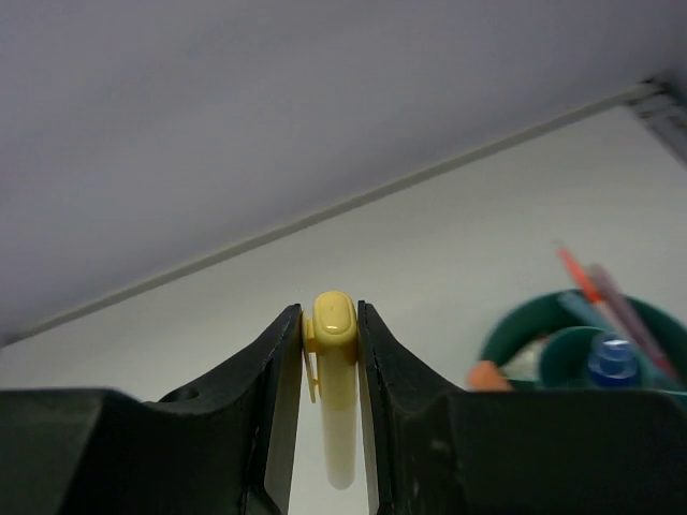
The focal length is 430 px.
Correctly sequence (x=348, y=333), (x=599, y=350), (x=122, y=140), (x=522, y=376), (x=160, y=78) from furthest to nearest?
1. (x=122, y=140)
2. (x=160, y=78)
3. (x=522, y=376)
4. (x=599, y=350)
5. (x=348, y=333)

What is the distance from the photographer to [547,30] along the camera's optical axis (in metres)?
0.49

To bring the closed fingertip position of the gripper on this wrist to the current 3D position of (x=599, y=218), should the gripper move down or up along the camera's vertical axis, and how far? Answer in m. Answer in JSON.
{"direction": "up", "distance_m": 0.064}

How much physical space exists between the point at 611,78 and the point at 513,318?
409 mm

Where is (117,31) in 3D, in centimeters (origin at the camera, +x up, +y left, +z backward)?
(24.2, 24.1, -44.3)

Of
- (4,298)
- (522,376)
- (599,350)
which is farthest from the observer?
(4,298)

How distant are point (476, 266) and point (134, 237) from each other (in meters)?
0.51

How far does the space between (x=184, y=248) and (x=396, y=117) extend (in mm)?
393

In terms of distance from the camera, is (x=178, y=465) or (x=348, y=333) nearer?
(x=178, y=465)

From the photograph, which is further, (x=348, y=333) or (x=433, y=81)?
(x=433, y=81)

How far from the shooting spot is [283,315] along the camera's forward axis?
13.2 centimetres

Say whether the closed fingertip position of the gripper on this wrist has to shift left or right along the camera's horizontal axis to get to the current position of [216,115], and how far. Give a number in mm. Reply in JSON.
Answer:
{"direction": "left", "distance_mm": 155}

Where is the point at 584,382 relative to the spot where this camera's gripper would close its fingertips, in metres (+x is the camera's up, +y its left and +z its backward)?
(-0.061, -0.162, -0.127)

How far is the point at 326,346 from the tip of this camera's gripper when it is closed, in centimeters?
1.9

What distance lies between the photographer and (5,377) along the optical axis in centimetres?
70.9

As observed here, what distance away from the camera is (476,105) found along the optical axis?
55.2 cm

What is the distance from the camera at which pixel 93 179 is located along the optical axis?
574 millimetres

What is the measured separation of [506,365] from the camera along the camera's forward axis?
0.33 metres

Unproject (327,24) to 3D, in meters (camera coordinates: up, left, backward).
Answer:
(0.258, 0.019, -0.459)

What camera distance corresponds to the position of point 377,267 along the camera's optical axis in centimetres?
52.7

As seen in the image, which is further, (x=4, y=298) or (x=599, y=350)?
(x=4, y=298)

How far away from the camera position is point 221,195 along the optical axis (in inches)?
24.29

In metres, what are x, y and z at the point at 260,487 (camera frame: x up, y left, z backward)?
(-0.041, 0.015, -0.077)

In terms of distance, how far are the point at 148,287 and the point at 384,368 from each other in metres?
0.69

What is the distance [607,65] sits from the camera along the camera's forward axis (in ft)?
1.73

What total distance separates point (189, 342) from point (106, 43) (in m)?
0.37

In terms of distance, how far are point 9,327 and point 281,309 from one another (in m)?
0.61
